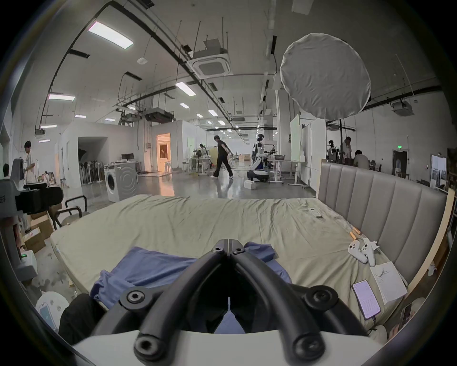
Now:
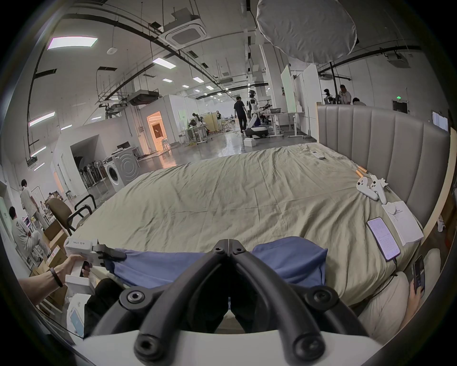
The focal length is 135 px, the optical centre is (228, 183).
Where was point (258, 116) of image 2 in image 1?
[262, 159]
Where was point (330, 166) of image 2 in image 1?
[325, 226]
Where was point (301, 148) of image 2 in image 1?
[300, 203]
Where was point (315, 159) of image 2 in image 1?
[312, 218]
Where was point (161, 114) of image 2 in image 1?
[170, 137]
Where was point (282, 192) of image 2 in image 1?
[276, 250]
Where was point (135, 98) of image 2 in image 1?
[150, 114]
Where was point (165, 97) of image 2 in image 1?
[178, 121]
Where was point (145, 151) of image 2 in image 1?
[146, 168]
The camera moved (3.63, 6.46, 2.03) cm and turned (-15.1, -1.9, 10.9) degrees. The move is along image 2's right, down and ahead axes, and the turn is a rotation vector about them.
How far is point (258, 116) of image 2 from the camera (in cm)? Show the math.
Match in image 1: (262, 159)
Lens distortion: too large to triangulate
Estimated depth ≈ 371.6 cm
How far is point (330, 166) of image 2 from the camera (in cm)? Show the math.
Match in image 1: (325, 226)
Lens distortion: too large to triangulate
Estimated depth ≈ 62.7 cm
